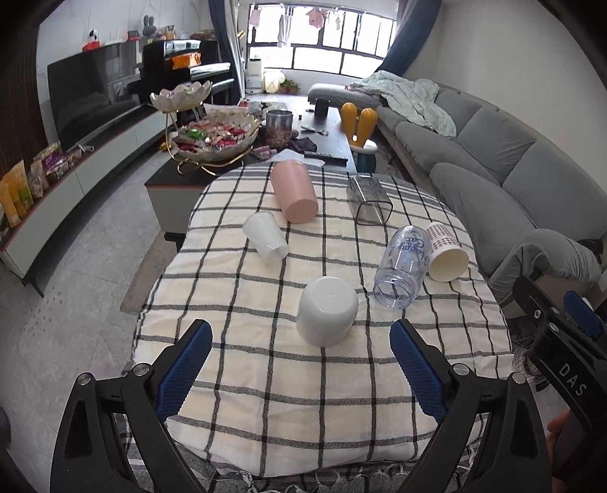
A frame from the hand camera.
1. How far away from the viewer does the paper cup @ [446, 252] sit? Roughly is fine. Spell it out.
Thirty-one centimetres.
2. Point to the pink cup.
[294, 192]
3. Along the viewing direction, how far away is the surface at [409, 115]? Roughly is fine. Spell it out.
One hundred fifty-five centimetres.
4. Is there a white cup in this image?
Yes.
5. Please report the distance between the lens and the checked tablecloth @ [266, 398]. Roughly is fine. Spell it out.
Twenty-two centimetres.
